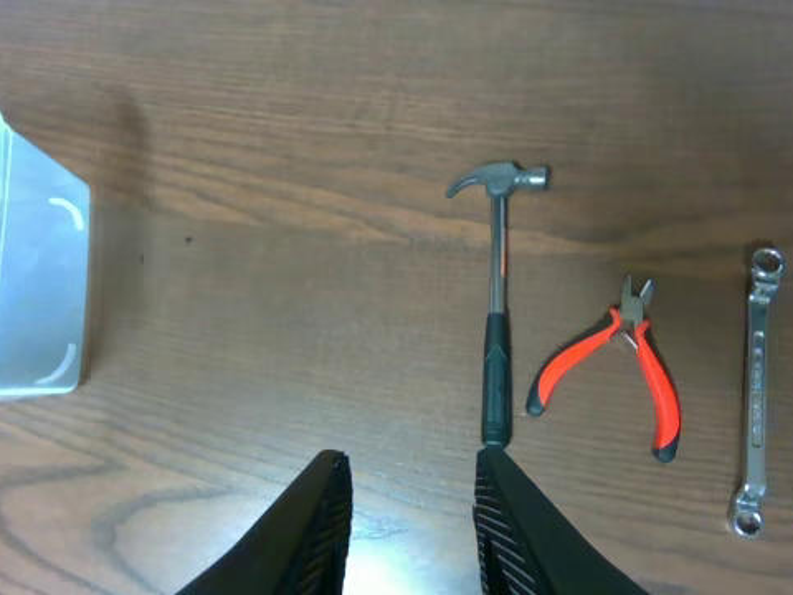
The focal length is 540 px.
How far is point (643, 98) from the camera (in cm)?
36.5
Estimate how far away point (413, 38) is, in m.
0.406
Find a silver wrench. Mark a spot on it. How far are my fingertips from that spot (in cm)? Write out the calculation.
Where the fingertips would meet: at (402, 492), depth ≈ 9.5 cm
Silver wrench: at (744, 518), depth ≈ 29.5 cm
Forward = object depth - fingertip depth = 29.5 - 9.5 = 20.0 cm
Right of the fingertips ≈ 19.0 cm
Down from the fingertips ≈ 8.9 cm
Total distance = √(forward² + right² + down²) = √(20.0² + 19.0² + 8.9²) = 29.0 cm
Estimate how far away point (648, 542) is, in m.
0.301
